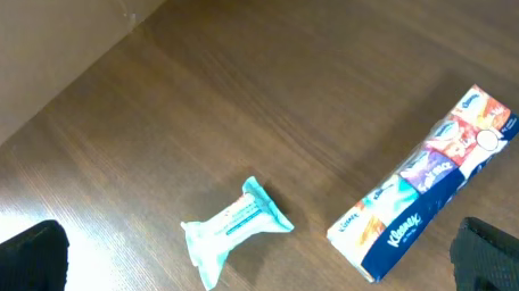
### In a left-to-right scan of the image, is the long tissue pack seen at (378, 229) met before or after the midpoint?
After.

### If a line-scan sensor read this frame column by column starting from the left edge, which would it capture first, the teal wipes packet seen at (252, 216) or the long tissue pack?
The teal wipes packet.

